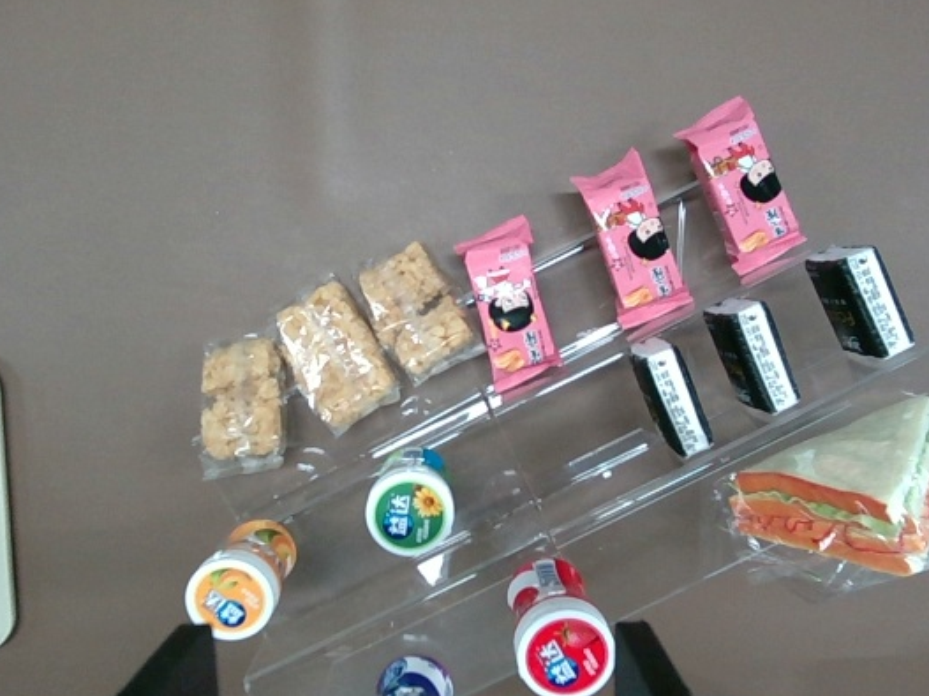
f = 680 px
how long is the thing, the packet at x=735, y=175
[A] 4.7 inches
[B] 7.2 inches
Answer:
[A]
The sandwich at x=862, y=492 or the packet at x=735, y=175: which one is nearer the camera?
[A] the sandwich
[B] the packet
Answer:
[A]
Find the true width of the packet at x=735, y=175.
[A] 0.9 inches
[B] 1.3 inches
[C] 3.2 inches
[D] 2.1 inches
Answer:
[D]
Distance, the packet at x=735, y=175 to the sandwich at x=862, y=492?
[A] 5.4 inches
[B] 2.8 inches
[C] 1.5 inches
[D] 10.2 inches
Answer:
[D]
